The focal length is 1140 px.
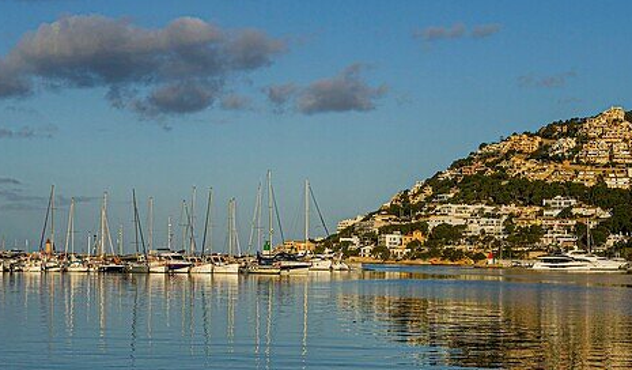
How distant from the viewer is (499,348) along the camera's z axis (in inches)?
2041

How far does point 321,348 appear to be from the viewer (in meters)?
51.5

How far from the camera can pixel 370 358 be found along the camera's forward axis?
46.8 metres

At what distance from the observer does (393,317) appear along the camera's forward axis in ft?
252

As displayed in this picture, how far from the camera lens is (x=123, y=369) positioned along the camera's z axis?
4179cm

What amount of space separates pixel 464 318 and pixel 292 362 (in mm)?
32426

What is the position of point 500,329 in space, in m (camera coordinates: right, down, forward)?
(10.61, 8.31, 65.08)

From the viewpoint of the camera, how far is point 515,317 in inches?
3062

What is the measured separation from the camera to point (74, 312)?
261 ft

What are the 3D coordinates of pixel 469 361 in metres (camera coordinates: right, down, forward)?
(6.17, 7.07, 45.55)

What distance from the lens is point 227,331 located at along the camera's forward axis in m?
62.9

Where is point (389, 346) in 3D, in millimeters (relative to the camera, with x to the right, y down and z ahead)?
(3423, 7503, 52916)

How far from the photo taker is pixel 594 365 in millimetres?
44631

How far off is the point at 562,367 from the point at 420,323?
27.0m
